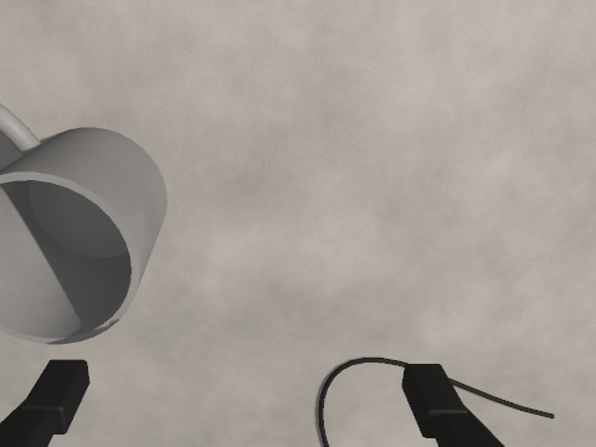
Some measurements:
distance camera the mug located at x=46, y=231
(Unit: cm) Answer: Approx. 24.7 centimetres
Determine whether the point at x=503, y=271 is located at a distance greater than 10 centimetres from the camera. True or false? Answer: True
Find the distance between the point at x=271, y=5 and the camera. (Unit: cm) Answer: Approx. 22.2 centimetres
